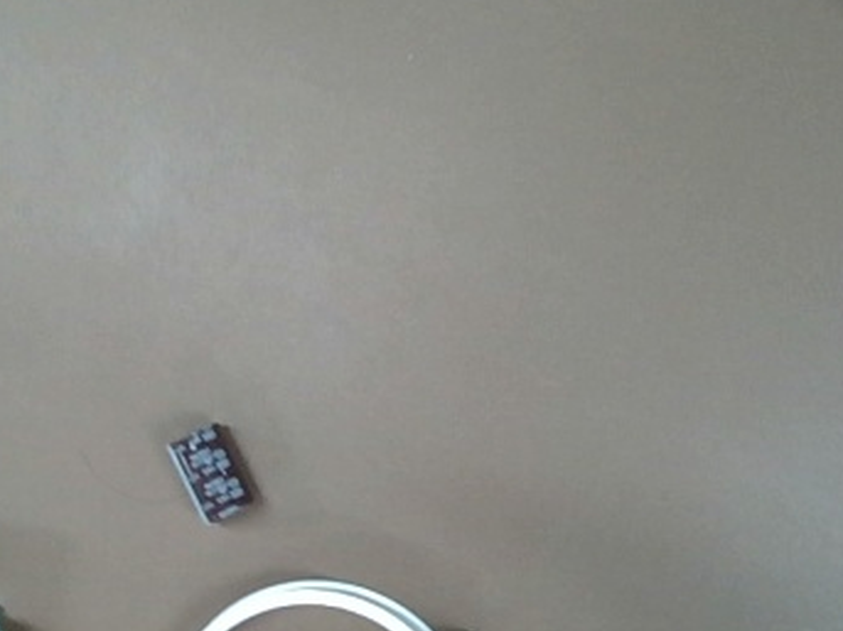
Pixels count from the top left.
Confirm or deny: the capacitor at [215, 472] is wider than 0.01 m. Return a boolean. True
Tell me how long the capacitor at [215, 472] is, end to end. 0.050 m
